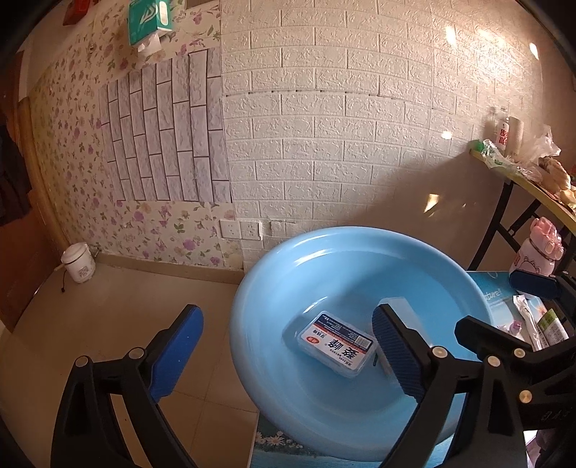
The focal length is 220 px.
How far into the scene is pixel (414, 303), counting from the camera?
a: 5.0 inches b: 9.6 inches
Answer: b: 9.6 inches
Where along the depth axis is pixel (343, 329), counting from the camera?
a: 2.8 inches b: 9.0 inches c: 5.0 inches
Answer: b: 9.0 inches
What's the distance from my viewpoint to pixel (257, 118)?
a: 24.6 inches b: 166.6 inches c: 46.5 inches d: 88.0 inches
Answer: a: 24.6 inches
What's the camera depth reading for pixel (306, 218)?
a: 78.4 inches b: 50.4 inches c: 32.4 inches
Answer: c: 32.4 inches
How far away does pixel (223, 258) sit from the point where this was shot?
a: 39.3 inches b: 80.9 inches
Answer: a: 39.3 inches
